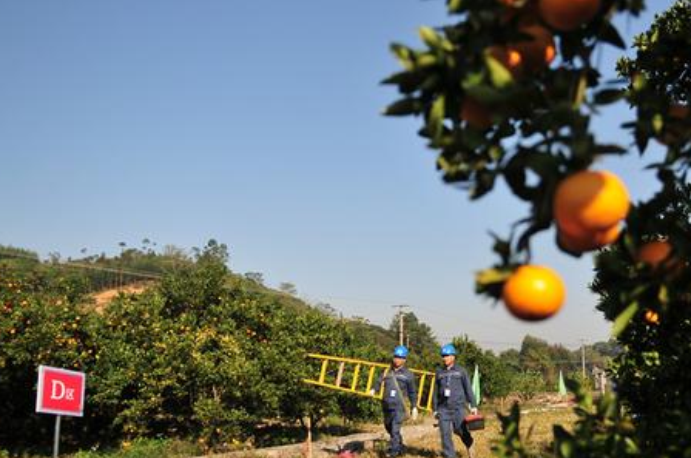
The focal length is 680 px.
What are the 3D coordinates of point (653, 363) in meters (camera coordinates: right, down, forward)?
(1.96, 0.85, 4.23)

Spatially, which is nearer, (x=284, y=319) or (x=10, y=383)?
(x=10, y=383)

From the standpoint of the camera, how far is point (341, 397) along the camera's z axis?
58.8 feet

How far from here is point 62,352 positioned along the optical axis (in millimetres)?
12229

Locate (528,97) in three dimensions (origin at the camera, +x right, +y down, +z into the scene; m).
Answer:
(0.50, -0.36, 1.80)

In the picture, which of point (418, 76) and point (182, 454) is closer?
point (418, 76)

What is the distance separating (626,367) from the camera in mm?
5207

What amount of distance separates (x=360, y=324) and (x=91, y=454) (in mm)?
26456

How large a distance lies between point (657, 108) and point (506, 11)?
22.1 inches

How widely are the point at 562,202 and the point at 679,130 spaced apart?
1.76 ft

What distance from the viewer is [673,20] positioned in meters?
5.20

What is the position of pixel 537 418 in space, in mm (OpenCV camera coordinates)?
(5606, 5521, 19683)

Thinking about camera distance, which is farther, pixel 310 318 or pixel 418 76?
pixel 310 318

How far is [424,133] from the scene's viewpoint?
201cm

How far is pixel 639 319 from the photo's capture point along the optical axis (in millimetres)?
4104

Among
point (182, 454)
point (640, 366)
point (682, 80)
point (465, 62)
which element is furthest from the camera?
point (182, 454)

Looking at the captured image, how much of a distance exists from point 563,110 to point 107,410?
13.0 metres

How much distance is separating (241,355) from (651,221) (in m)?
11.6

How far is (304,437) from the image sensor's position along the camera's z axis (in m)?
15.2

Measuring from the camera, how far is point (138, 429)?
13.0 m

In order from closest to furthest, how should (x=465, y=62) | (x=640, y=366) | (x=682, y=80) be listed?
(x=465, y=62) → (x=682, y=80) → (x=640, y=366)

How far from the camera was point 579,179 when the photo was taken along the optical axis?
1.66 m

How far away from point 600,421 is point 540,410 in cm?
2442
